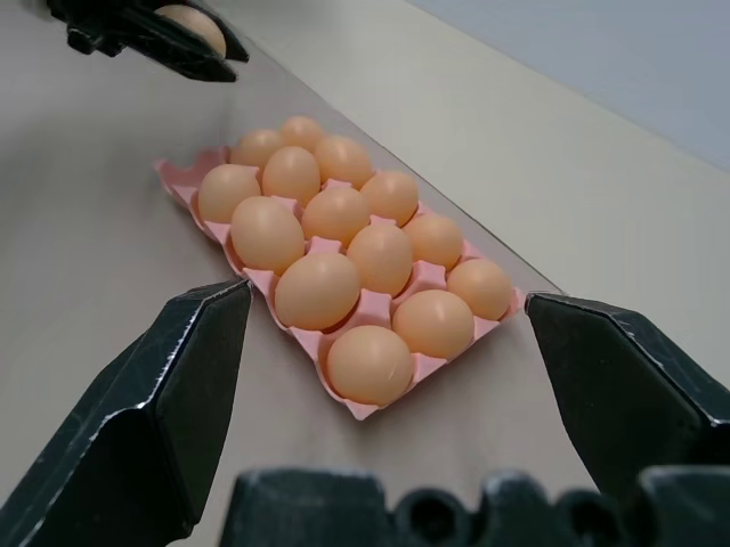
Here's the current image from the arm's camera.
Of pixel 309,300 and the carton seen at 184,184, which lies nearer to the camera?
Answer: pixel 309,300
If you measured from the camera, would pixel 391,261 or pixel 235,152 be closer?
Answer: pixel 391,261
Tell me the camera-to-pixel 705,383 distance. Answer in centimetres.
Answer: ~6.1 centimetres
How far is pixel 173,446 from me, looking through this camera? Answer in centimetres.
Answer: ~6.1 centimetres
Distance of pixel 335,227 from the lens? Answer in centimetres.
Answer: ~27.1 centimetres
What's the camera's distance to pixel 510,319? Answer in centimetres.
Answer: ~29.7 centimetres
